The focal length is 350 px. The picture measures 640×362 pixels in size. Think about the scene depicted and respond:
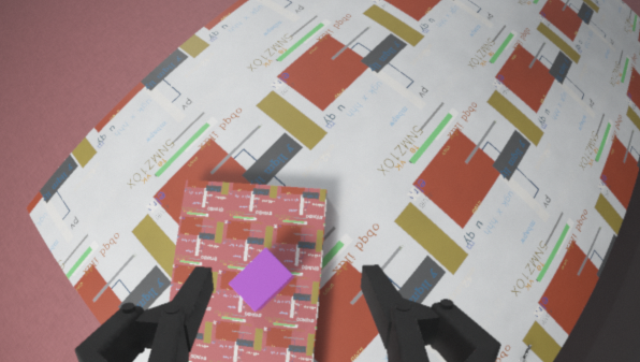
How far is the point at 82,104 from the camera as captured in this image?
1.286m

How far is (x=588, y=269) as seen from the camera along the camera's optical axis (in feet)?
1.312

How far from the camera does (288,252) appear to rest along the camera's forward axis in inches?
14.88

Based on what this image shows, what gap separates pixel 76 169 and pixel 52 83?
54.28 inches

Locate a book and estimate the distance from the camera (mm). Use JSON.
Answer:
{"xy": [229, 326], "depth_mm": 351}

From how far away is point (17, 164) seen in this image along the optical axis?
119.6cm

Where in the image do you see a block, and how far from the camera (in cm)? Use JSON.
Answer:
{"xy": [261, 280], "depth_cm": 33.0}

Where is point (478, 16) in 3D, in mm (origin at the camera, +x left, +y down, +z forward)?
(-277, -285, 531)

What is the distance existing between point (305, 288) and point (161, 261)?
7.16 inches

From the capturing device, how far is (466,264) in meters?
0.402

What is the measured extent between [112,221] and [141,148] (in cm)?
10.8

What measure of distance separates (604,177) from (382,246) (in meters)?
0.395

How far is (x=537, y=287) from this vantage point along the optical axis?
1.289 ft

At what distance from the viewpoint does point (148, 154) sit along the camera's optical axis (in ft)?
1.445

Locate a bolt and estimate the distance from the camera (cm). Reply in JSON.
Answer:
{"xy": [524, 356], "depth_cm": 36.0}

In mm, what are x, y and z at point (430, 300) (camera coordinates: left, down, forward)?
(-132, 138, 388)

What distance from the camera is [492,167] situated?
443 millimetres
